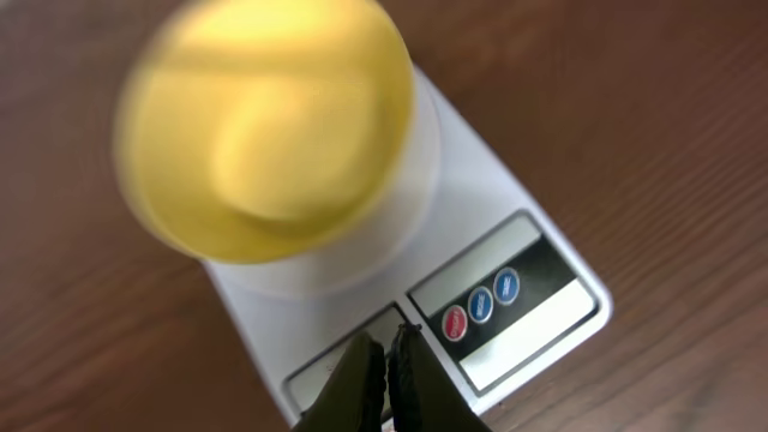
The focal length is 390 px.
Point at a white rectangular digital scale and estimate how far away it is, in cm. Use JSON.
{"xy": [489, 280], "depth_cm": 17.7}
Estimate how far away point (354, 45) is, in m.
0.167
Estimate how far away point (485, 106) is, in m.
0.220
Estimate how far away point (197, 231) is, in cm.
14.7
